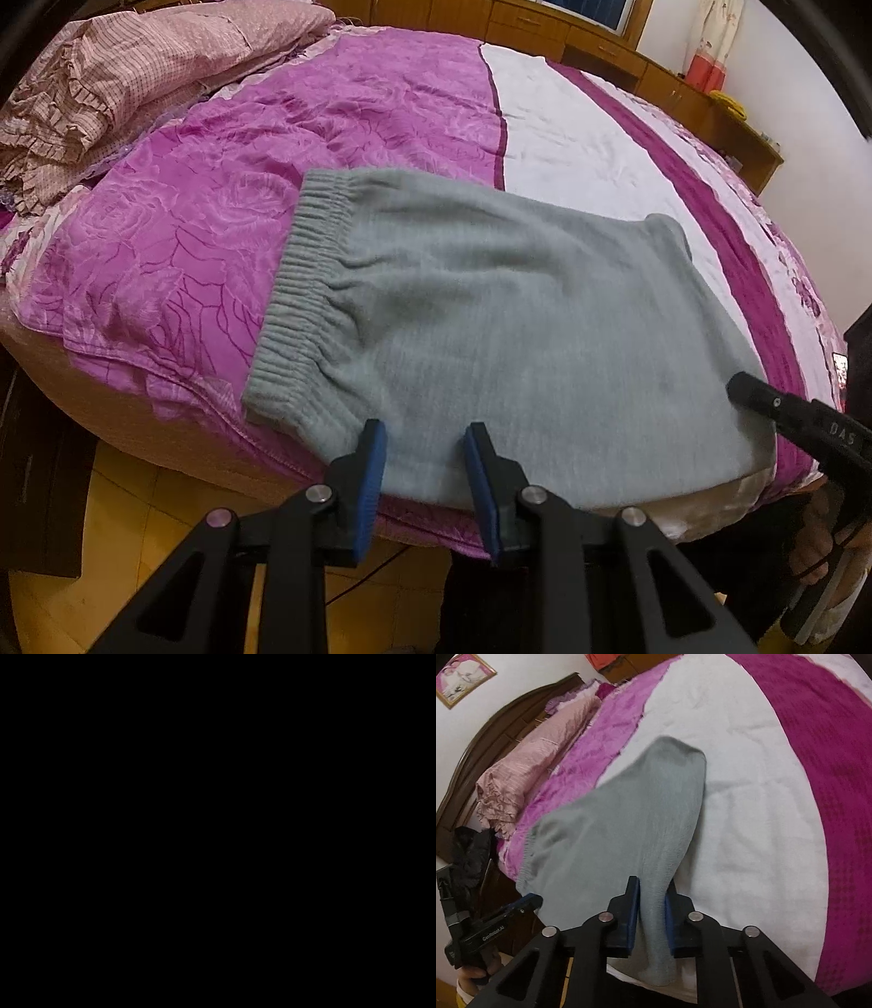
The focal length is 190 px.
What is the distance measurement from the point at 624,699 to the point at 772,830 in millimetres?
815

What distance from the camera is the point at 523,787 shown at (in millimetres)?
524

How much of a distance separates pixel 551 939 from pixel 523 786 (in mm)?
660

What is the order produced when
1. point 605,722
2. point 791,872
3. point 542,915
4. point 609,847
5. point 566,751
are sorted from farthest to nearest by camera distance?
1. point 566,751
2. point 605,722
3. point 542,915
4. point 609,847
5. point 791,872

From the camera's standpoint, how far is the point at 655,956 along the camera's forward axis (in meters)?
0.091

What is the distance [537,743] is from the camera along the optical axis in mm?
618

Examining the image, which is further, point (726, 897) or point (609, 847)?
point (609, 847)

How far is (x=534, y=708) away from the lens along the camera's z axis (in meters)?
1.056

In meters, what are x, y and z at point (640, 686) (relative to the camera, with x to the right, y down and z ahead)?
(-0.057, -0.666, 0.662)

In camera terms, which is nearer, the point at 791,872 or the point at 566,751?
the point at 791,872

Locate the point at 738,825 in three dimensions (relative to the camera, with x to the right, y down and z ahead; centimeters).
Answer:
(6.2, -0.4, 12.5)

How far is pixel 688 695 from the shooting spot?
1.016 feet

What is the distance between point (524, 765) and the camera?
0.537 metres

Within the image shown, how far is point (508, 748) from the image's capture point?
91.2 cm

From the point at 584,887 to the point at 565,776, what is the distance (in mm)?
392

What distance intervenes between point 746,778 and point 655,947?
0.144m

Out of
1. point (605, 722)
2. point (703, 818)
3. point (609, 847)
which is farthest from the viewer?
point (605, 722)

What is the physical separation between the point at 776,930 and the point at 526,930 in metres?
1.009

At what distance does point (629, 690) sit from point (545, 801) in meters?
0.740

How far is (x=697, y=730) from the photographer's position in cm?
21.7

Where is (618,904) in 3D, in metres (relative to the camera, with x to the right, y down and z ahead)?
(-0.019, 0.039, 0.091)

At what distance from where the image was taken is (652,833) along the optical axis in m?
0.145

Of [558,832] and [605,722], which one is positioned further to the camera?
[605,722]
